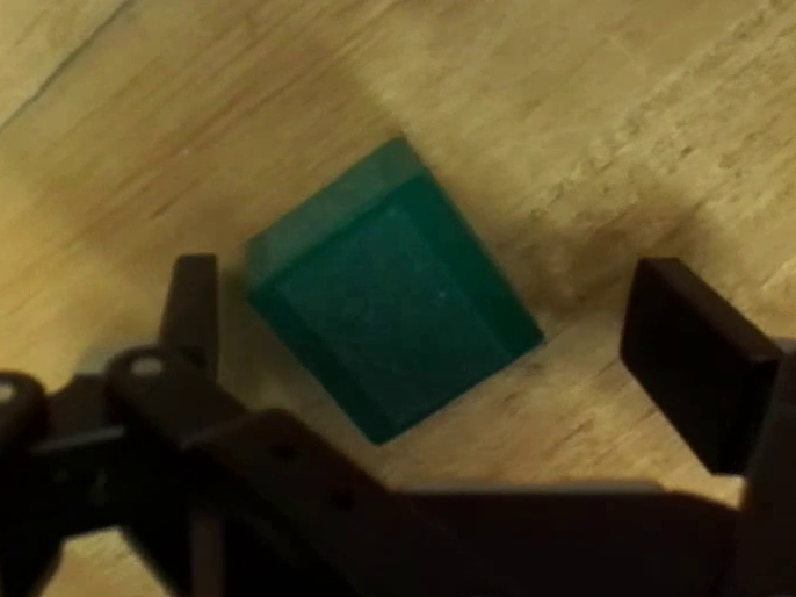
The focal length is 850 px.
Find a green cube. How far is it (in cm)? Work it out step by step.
Location: (393, 297)
Endpoints: (311, 196), (455, 398)
Size in the image = √((455 - 311)² + (398 - 196)²) = 248 px
Physical size ≈ 4.6 cm
Distance = focal length × physical size / size in the image = 850 × 4.6 / 248 = 15.8 cm
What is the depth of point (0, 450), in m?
0.098
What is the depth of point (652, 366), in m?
0.152
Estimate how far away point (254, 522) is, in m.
0.087
